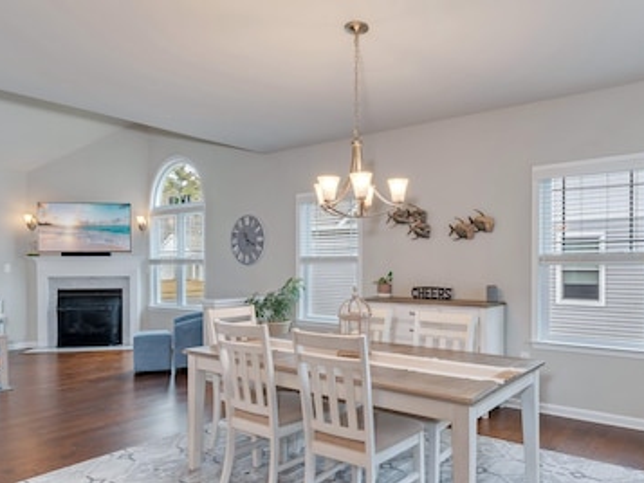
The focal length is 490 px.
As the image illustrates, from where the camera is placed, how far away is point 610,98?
3809mm

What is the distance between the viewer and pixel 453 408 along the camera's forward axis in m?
2.05

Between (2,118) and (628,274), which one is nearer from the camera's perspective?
(628,274)

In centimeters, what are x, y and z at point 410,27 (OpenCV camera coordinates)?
(55, -127, 297)

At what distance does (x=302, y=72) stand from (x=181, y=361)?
3.81 meters

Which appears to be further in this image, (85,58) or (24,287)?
(24,287)

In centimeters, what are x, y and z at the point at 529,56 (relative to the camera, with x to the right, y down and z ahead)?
(143, -125, 329)

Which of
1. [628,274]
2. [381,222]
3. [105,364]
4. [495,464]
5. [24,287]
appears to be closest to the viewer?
[495,464]

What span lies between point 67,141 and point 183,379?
441 centimetres

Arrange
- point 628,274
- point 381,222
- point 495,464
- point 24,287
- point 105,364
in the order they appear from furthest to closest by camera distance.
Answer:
1. point 24,287
2. point 105,364
3. point 381,222
4. point 628,274
5. point 495,464

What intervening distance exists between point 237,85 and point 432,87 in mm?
1560

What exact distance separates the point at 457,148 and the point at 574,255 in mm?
1503

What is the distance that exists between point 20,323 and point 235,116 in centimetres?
551

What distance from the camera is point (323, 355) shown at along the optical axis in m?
2.30

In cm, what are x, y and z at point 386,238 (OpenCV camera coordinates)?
(73, -2, 525)

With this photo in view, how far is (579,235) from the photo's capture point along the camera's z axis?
396 centimetres

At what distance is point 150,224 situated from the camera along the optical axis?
27.5 ft

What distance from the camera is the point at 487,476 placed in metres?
2.90

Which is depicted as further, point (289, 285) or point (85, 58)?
point (289, 285)

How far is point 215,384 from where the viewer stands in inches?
127

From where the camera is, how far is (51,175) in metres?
8.20

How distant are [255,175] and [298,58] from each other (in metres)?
3.30

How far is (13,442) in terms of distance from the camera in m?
3.79
